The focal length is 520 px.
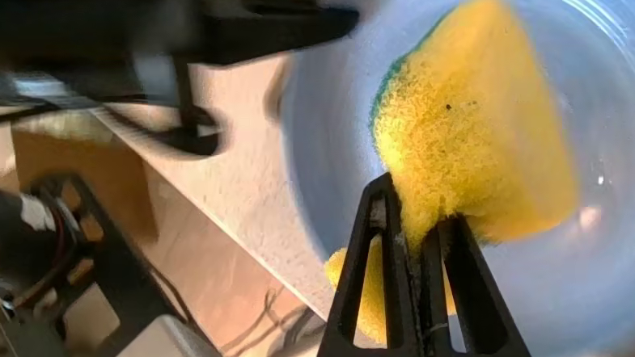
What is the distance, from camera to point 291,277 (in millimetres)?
399

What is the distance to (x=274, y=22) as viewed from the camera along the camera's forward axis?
0.238m

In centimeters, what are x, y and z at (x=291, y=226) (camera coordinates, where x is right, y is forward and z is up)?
(-2.0, 40.5, -3.7)

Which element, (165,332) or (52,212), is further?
(52,212)

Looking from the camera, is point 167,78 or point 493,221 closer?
point 493,221

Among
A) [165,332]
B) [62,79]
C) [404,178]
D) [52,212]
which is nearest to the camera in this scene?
[404,178]

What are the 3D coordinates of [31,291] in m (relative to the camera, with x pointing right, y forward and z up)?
(-0.272, 0.511, -0.109)

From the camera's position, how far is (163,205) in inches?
69.03

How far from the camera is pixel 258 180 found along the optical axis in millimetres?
425

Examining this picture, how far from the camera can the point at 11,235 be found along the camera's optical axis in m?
0.472

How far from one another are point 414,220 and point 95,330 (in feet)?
1.505

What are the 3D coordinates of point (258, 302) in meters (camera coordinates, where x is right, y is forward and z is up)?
(-0.169, 1.498, -0.358)

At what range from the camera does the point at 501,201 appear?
0.130 metres

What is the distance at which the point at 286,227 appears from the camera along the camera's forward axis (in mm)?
406

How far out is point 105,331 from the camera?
491mm

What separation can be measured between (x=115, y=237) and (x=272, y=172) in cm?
20.6

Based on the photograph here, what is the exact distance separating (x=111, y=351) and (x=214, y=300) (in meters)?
1.129

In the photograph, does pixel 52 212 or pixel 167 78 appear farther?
pixel 52 212

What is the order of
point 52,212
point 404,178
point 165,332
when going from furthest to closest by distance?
1. point 52,212
2. point 165,332
3. point 404,178

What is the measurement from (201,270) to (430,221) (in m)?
1.579

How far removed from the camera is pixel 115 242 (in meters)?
0.525

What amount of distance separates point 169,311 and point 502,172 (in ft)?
1.362

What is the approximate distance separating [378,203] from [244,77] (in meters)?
0.333
